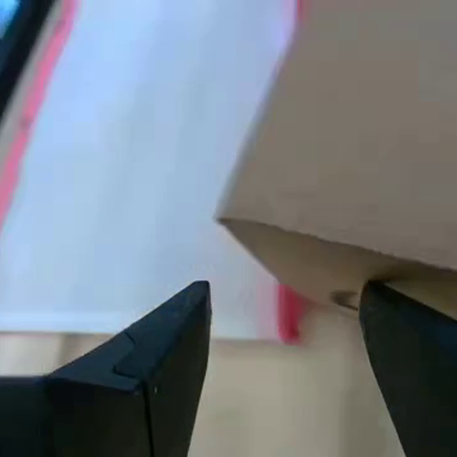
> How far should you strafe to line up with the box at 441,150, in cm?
3.6 centimeters to the right
